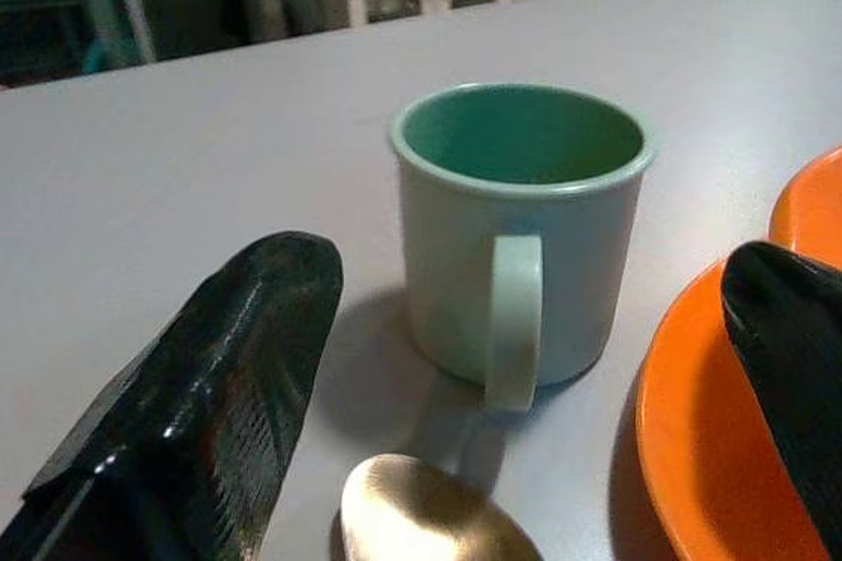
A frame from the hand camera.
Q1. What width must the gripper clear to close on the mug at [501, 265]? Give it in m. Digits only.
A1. 0.069

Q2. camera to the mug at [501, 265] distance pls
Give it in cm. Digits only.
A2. 15.1

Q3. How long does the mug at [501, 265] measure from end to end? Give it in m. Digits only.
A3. 0.103

